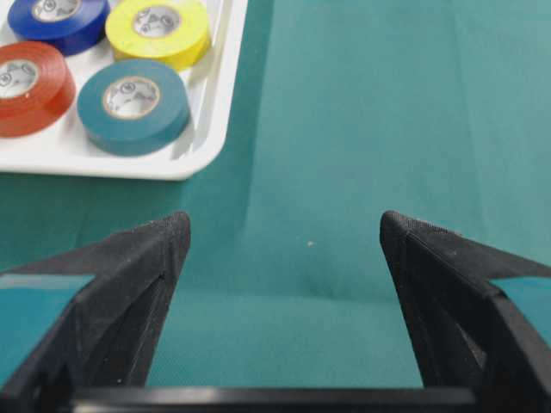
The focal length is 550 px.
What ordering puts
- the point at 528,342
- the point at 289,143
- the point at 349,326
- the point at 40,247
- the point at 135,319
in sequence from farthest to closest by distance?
the point at 289,143, the point at 40,247, the point at 349,326, the point at 135,319, the point at 528,342

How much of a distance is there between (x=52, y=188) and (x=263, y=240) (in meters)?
0.141

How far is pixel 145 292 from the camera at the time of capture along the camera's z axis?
14.2cm

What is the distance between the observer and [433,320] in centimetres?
13.1

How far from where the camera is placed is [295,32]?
42.4 centimetres

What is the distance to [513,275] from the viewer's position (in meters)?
0.101

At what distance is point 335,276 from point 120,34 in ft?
0.757

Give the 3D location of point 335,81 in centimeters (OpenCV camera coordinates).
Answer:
(4.9, -8.7, 39.5)

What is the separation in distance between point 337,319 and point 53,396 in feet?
0.726

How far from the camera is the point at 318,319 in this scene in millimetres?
298

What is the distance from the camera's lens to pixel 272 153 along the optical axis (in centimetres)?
36.0

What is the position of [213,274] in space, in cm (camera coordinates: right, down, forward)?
(-3.1, 4.2, 31.4)

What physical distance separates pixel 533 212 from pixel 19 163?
30.7 centimetres

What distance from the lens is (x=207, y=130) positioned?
0.327 meters

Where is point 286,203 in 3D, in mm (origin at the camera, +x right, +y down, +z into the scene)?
(12, 1, 339)

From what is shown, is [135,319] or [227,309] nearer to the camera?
[135,319]

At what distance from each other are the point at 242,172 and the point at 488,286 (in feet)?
0.868

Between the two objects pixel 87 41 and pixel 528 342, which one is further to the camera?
pixel 87 41

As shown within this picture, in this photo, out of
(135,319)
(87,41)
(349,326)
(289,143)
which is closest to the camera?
(135,319)

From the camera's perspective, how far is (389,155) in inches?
14.08

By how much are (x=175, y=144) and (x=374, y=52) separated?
0.546ft

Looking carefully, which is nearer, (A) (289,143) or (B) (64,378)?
(B) (64,378)

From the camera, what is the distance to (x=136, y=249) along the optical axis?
12.6 cm
